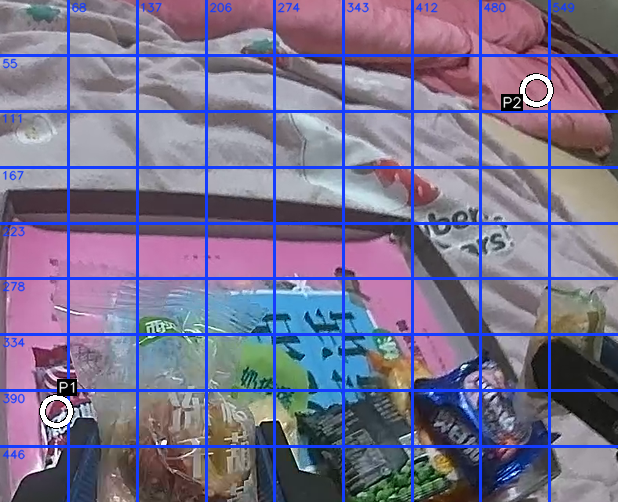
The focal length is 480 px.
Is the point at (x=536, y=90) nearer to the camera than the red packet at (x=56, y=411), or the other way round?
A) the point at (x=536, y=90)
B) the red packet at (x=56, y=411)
B)
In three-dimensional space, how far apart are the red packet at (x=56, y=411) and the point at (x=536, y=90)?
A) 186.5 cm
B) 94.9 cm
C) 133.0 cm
C)
